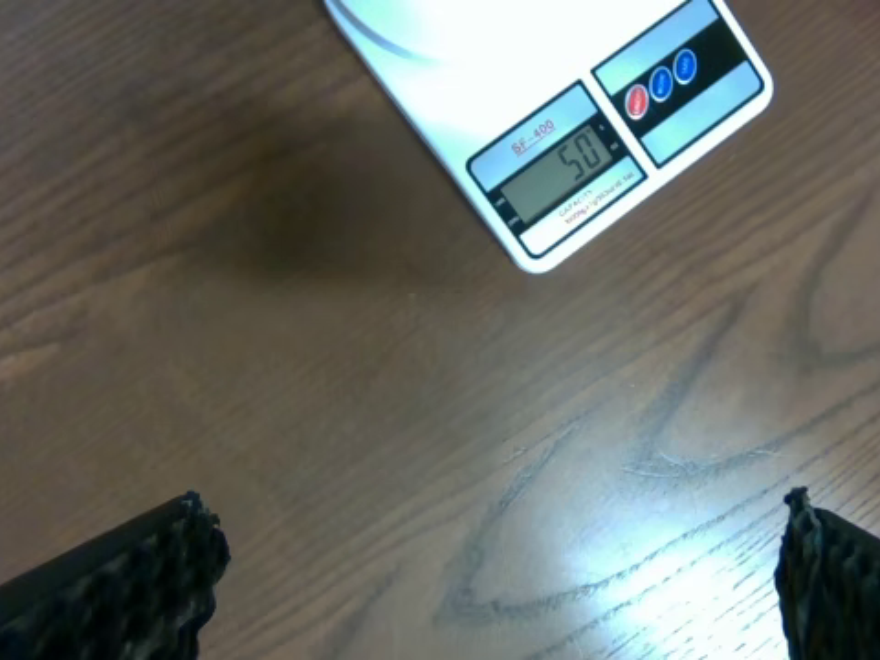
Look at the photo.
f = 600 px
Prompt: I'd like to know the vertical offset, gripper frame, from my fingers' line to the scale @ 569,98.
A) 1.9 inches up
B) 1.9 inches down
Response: A

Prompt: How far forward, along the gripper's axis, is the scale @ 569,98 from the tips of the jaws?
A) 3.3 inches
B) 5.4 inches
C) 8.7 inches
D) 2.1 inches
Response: C

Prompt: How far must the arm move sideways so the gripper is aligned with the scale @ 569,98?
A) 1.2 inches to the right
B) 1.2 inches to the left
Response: A

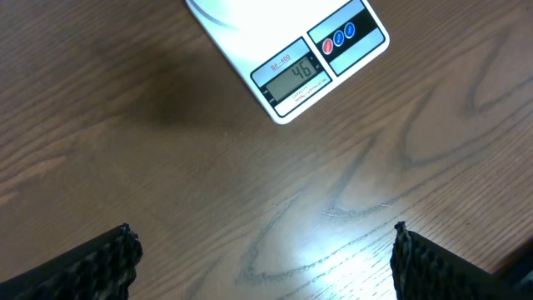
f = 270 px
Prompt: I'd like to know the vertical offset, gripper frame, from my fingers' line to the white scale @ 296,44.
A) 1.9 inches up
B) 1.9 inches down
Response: A

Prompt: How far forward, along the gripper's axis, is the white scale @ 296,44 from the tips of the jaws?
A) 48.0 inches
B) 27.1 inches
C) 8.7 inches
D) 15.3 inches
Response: C

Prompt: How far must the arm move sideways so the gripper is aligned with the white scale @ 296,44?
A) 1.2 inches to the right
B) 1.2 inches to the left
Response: A

